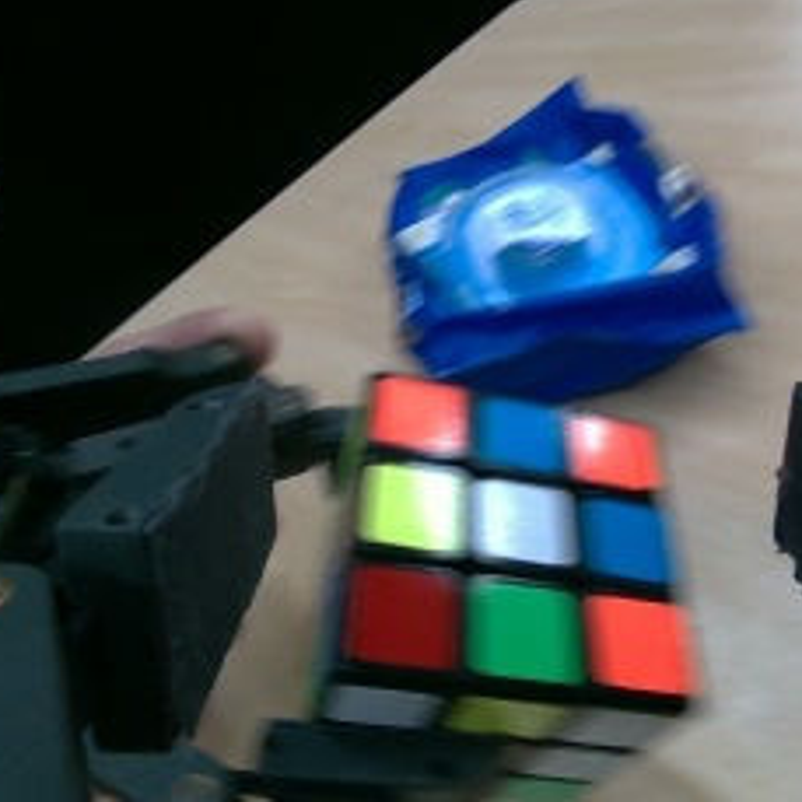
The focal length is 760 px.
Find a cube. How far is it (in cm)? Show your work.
Pixel: (513, 555)
Endpoints: (502, 737), (540, 403)
Span in the image = sqrt((540 - 502)^2 + (737 - 403)^2) = 336 px
Physical span ≈ 5.8 cm
Depth = focal length * physical span / span in the image = 760 * 5.8 / 336 = 13.1 cm
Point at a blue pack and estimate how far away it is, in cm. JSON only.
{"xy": [558, 260], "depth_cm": 31.5}
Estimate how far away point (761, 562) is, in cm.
22.4
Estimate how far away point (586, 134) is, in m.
0.379
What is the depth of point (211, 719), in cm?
25.7
